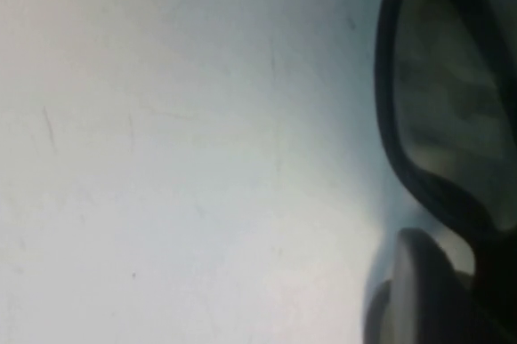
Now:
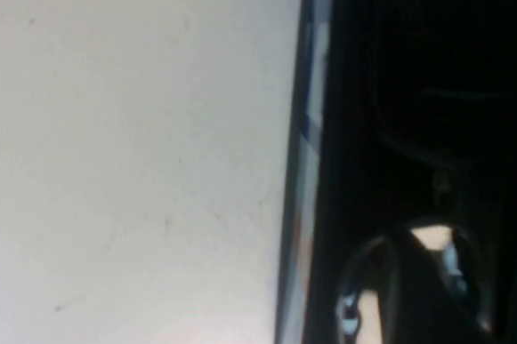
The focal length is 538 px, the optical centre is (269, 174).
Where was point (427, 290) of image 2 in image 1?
on the gripper
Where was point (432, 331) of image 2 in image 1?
on the gripper
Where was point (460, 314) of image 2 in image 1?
on the gripper
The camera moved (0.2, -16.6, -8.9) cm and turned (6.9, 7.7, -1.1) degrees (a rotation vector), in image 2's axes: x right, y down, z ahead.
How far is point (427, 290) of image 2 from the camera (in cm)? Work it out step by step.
In image 1: it moves with the camera, so can't triangulate
Depth by eye: about 8.9 cm
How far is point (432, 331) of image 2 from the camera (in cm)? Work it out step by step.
In image 1: it moves with the camera, so can't triangulate
Depth by eye: about 7.8 cm
